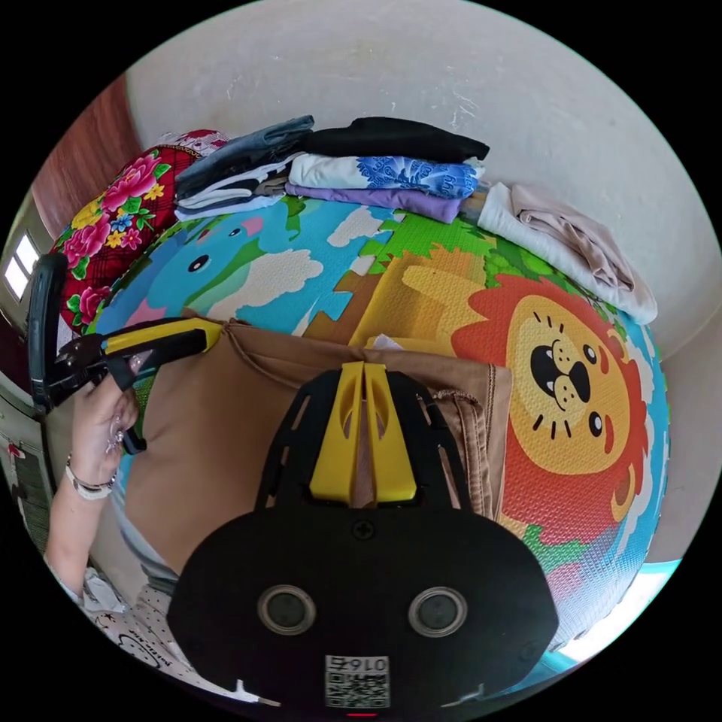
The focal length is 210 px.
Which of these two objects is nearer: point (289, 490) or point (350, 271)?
point (289, 490)

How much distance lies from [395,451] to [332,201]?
0.527 meters

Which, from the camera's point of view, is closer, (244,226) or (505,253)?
(505,253)

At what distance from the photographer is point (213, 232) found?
381 millimetres

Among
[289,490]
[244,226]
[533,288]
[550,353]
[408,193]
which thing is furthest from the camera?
[244,226]

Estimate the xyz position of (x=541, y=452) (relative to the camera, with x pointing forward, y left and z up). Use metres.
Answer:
(0.169, -0.189, -0.090)

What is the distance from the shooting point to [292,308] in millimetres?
259

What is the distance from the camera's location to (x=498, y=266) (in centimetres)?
28.8

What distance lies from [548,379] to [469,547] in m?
0.259

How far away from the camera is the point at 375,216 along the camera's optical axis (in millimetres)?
358

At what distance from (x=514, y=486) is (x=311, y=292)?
1.074 ft

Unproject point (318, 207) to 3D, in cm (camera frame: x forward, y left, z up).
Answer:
(38.6, 10.2, 35.6)

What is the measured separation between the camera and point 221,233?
37.1 centimetres

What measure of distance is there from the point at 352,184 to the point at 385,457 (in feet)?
1.544

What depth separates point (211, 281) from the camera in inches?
11.67

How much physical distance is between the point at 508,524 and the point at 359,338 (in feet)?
0.830

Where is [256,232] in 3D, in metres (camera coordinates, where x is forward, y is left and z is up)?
(0.354, 0.222, 0.278)

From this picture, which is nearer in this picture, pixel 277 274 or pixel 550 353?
pixel 550 353

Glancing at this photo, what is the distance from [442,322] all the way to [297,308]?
0.594 feet

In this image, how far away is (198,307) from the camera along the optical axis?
0.272m

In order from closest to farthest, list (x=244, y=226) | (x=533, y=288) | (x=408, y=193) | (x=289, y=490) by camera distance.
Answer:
(x=289, y=490), (x=533, y=288), (x=408, y=193), (x=244, y=226)

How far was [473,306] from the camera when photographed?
25.0 cm

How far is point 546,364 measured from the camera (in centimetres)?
21.1
